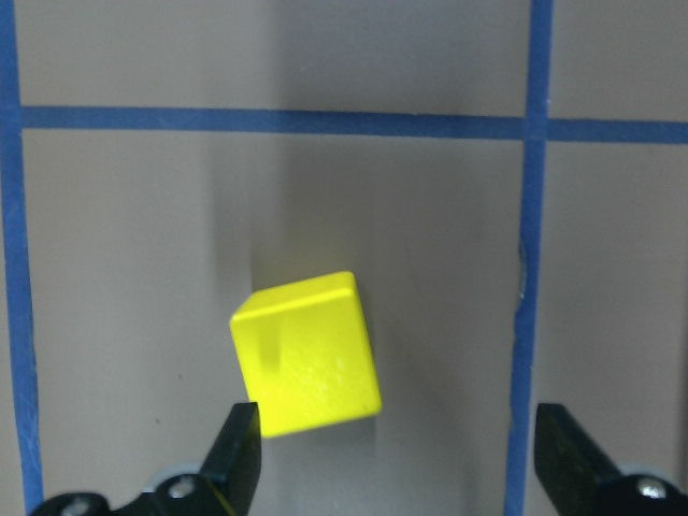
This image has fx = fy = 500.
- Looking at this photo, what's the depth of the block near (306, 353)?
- Approx. 18.5 cm.
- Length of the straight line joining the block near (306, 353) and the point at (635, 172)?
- Approx. 16.8 cm.
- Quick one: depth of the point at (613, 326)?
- Approx. 23.5 cm.
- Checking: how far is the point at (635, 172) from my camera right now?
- Approx. 22.5 cm.
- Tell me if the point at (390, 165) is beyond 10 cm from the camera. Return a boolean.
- True
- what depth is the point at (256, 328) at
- Approx. 18.4 cm.
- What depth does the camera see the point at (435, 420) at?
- Approx. 23.9 cm.
